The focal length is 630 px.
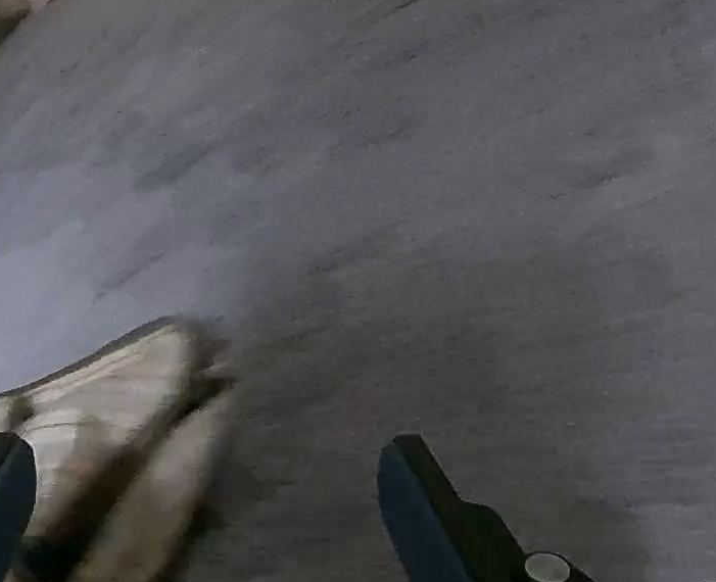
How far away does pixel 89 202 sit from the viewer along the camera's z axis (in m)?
0.26

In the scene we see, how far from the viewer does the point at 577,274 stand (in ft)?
0.52

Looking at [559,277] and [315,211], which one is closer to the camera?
[559,277]

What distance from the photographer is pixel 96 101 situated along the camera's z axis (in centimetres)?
31.7

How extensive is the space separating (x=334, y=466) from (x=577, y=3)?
7.78 inches

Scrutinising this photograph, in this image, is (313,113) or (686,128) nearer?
(686,128)

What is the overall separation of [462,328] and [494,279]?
0.055 ft

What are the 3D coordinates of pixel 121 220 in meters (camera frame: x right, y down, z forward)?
(-0.095, -0.029, 0.239)

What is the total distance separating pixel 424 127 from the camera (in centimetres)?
20.9

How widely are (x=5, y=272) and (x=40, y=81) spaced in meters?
0.20

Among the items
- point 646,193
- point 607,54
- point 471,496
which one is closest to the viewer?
point 471,496

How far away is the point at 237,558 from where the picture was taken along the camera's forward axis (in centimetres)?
14.1

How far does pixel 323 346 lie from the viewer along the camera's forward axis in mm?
171

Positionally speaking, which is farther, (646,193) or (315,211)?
(315,211)

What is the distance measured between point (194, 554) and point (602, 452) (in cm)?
10.0

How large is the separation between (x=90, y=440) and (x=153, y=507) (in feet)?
0.08

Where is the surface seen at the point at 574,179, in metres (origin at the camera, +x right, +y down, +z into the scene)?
(0.065, -0.032, 0.176)

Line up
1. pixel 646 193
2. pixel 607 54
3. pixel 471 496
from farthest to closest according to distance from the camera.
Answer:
pixel 607 54 → pixel 646 193 → pixel 471 496

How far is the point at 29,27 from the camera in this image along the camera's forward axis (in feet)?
1.60

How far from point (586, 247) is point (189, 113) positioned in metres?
0.19

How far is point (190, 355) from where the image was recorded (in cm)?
16.8

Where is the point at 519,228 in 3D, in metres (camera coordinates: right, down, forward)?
(0.046, -0.017, 0.173)

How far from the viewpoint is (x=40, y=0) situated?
1.696 ft
